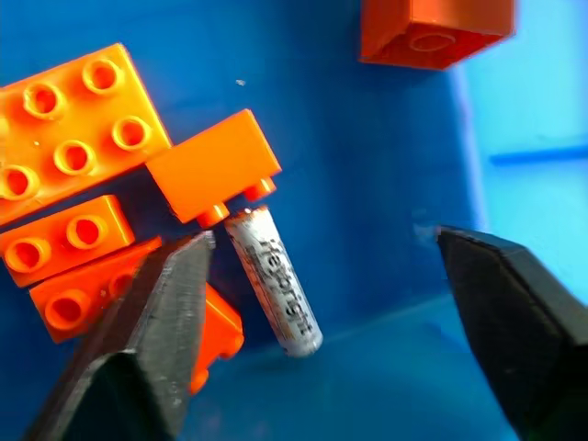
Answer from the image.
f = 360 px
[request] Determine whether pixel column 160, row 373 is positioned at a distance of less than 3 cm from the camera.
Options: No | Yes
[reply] No
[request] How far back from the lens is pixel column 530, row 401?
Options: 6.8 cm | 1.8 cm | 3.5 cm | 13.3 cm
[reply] 6.8 cm
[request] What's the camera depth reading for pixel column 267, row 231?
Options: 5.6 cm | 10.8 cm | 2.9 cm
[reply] 10.8 cm
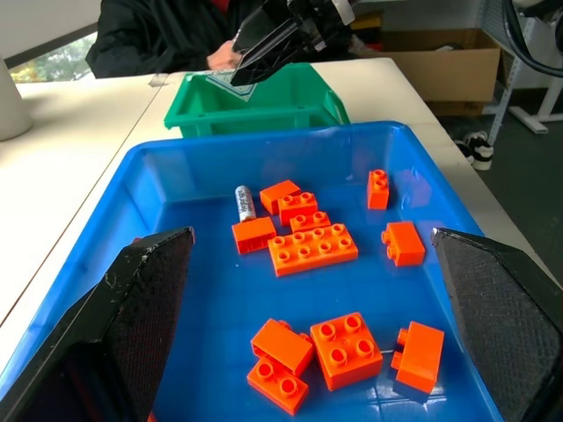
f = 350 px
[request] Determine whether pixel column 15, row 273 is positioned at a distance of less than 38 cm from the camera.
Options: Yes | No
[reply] Yes
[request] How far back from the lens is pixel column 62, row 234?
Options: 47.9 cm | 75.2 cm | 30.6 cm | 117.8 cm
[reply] 30.6 cm
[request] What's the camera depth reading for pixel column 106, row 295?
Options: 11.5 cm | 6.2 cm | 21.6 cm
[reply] 6.2 cm
